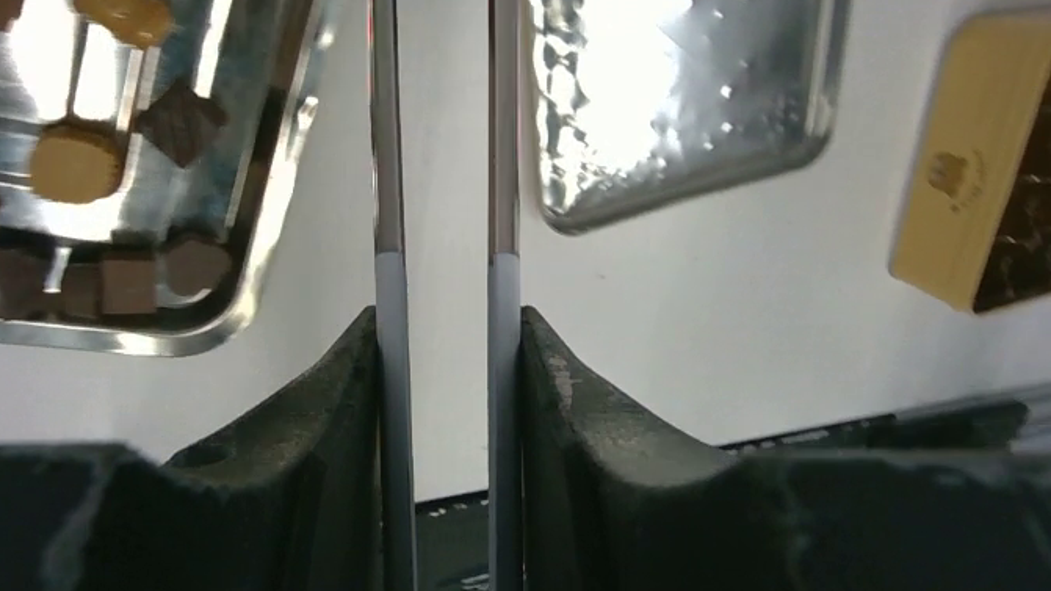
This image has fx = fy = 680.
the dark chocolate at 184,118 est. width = 2.5 cm
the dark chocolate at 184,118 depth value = 25.7 cm
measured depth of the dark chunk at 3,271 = 24.8 cm
